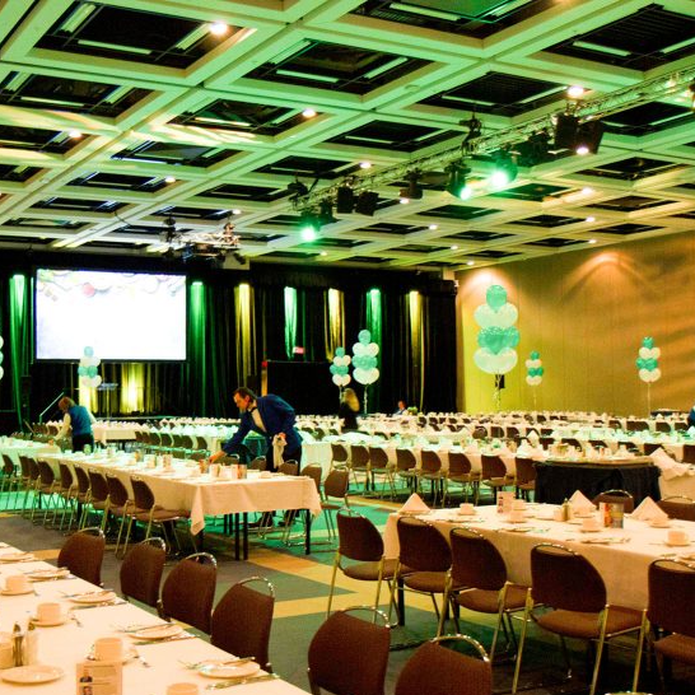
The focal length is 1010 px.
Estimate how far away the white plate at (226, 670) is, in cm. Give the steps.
Endpoints: (196, 670), (259, 667)
Actual size ≈ 18.2 cm
Size in pixels = √((259 - 196)² + (670 - 667)²) = 63 px
Distance = focal length · actual size / size in pixels = 1010 · 18.2 / 63 = 291.8 cm
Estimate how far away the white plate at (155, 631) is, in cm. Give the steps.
Endpoints: (132, 637), (183, 629)
Actual size ≈ 17.1 cm
Size in pixels = √((183 - 132)² + (637 - 629)²) = 52 px
Distance = focal length · actual size / size in pixels = 1010 · 17.1 / 52 = 332.1 cm
